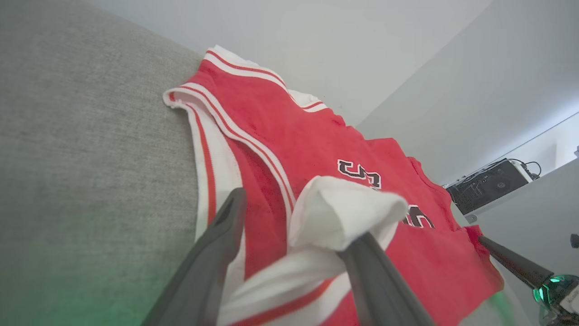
farther-by the surface at column 394, row 77 vs the surface at column 79, row 304 (cm)	50.9
the garment at column 280, row 136 distance from lens (cm)	17.5
depth reading for the surface at column 156, row 64 (cm)	14.9
Distance (the surface at column 339, row 81, the garment at column 280, row 136) (cm)	41.7
camera-to-surface at column 260, row 105 distance (cm)	18.5
closer to camera (the surface at column 144, row 17 vs the surface at column 339, row 81)	surface at column 144, row 17
the surface at column 93, row 42 depth value (cm)	13.0
direct distance the surface at column 156, row 64–the surface at column 260, row 105 (cm)	7.9
